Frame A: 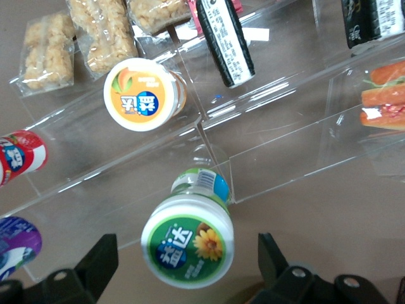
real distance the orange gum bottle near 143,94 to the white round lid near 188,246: 0.112 meters
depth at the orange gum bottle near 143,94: 0.182 meters
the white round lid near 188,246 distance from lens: 0.139 meters
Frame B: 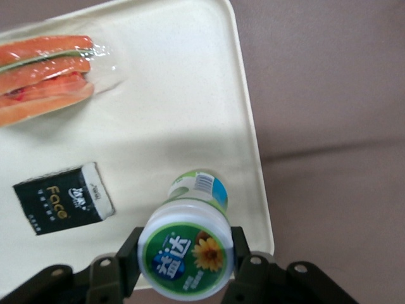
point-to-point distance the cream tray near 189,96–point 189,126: 0.027 meters
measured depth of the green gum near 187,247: 0.131 meters
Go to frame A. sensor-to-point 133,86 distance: 0.181 meters
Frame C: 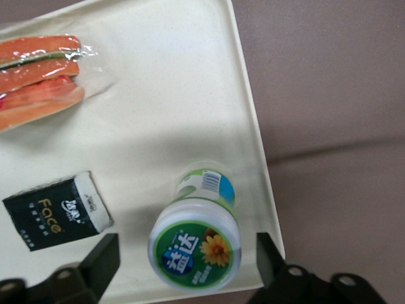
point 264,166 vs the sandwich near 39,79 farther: point 264,166
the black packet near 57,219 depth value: 0.204 meters
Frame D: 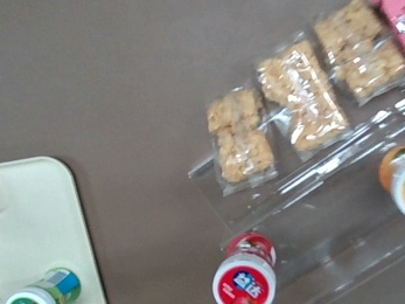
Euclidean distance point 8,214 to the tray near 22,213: 0.019 meters
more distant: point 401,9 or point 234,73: point 234,73
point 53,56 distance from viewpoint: 0.572 meters
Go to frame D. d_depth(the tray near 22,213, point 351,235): 0.084 meters
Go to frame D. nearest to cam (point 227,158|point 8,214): point 227,158
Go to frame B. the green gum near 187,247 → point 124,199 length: 0.132 meters
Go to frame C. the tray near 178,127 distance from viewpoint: 0.203 meters
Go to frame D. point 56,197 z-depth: 0.594 meters
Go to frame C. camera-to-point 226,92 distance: 0.193 meters
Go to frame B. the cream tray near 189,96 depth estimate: 0.213 meters
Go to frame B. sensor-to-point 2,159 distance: 0.242 meters
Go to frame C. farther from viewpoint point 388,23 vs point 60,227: point 60,227
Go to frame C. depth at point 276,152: 0.204 meters
